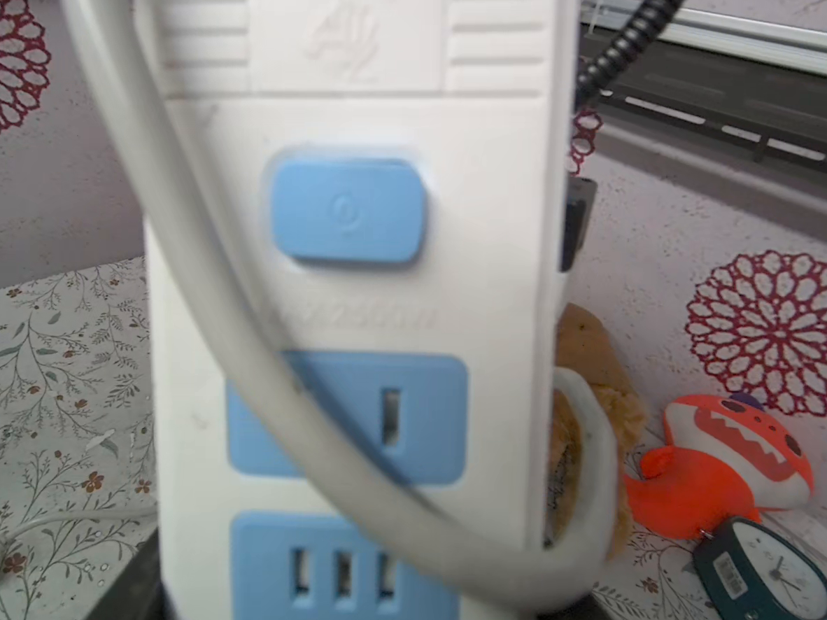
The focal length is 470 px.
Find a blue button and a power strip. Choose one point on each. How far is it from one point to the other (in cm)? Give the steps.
Blue button: pixel (349, 206), depth: about 5.9 cm
Power strip: pixel (359, 29), depth: about 5.8 cm
Gap in the image plane: about 2.1 cm
Depth gap = 5.9 - 5.8 = 0.1 cm
Straight-line distance = sqrt(gap in the image plane^2 + depth gap^2) = sqrt(2.1^2 + 0.1^2) = 2.1 cm
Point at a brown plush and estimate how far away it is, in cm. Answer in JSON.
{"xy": [587, 355], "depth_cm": 53.3}
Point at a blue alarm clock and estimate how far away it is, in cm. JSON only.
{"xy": [779, 603], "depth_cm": 38.5}
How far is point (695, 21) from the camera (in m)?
0.477
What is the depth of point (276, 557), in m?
0.064
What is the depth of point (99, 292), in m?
0.670
